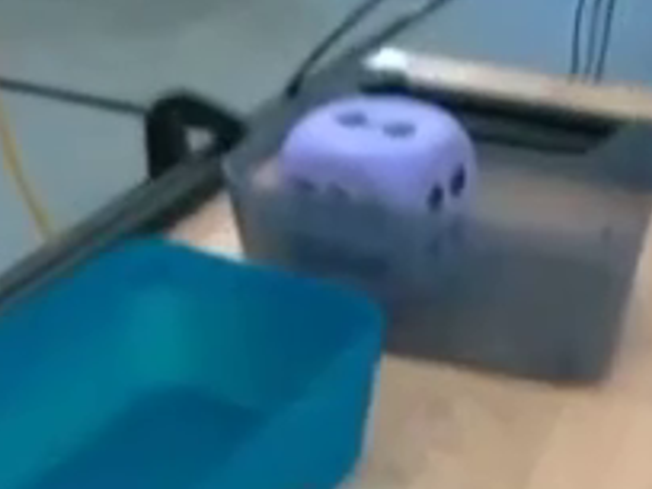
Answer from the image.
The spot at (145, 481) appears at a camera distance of 415 millimetres.
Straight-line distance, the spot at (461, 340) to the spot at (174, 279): 129 millimetres.
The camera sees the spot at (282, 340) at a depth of 432 millimetres.
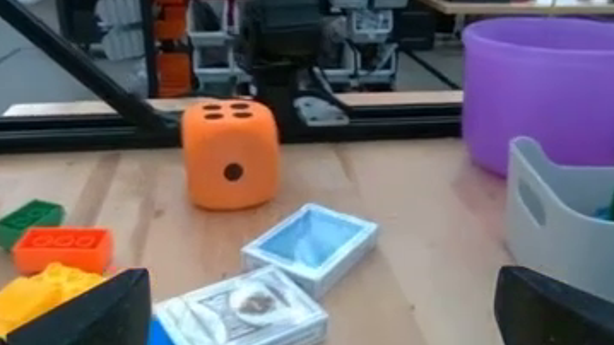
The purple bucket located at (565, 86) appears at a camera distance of 491 millimetres.
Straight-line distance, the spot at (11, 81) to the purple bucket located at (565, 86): 3414 millimetres.
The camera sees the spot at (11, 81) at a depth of 3218 millimetres.
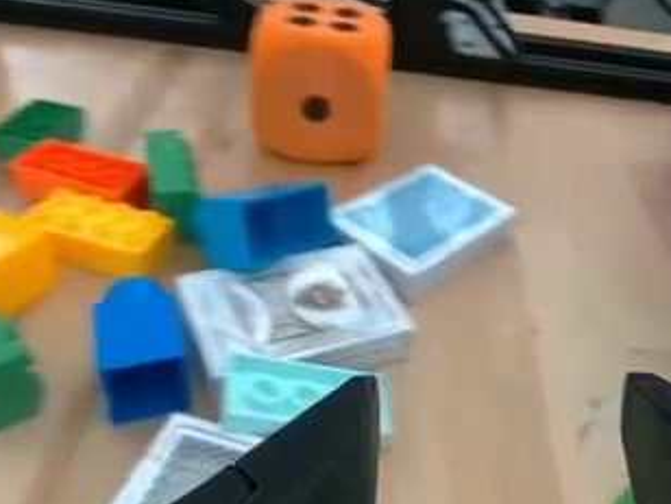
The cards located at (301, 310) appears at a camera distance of 315 millimetres.
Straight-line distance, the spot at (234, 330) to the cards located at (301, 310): 31 millimetres.
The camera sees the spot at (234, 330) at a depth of 304 millimetres.
